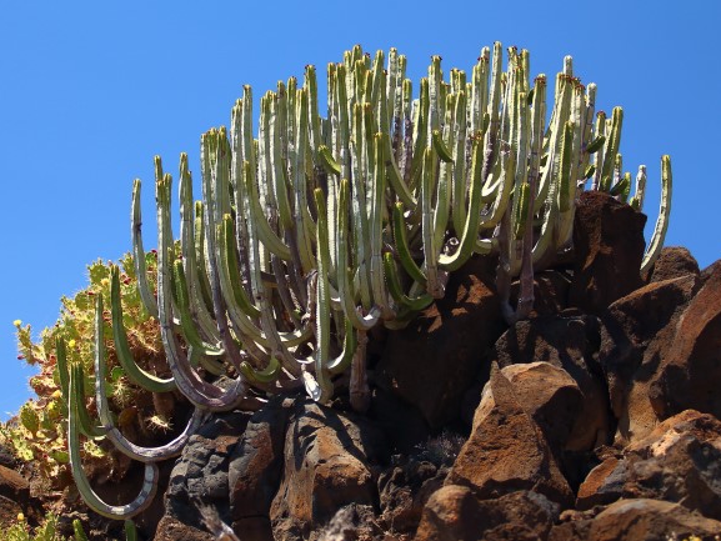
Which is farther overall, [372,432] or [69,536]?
[69,536]

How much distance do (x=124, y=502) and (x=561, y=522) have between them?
14.6 ft

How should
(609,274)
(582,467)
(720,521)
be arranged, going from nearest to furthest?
(720,521), (582,467), (609,274)

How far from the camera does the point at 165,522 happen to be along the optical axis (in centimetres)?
886

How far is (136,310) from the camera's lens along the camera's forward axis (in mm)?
10572

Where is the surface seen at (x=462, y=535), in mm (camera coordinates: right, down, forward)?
(503, 1301, 6573)

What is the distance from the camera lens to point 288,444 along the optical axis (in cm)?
860

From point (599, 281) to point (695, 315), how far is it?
4.46 ft

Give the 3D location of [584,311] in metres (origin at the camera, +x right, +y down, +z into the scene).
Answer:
(1.55, 0.28, 9.25)

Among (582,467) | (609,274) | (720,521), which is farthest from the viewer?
(609,274)

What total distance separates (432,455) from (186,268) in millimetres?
2281

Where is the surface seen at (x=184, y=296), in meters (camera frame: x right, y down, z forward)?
(-1.21, 0.18, 9.15)

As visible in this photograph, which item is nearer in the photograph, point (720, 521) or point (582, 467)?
point (720, 521)

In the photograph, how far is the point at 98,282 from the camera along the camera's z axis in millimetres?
11504

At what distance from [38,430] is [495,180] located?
436 cm

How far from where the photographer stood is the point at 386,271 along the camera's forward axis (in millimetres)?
8479

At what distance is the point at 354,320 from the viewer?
831 centimetres

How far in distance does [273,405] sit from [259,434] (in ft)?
1.00

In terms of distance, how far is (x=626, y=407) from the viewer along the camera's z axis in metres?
8.30

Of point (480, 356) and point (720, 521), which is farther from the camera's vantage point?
point (480, 356)

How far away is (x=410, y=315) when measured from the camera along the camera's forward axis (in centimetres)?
883

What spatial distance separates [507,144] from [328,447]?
8.30ft

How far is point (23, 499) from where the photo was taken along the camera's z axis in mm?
10600
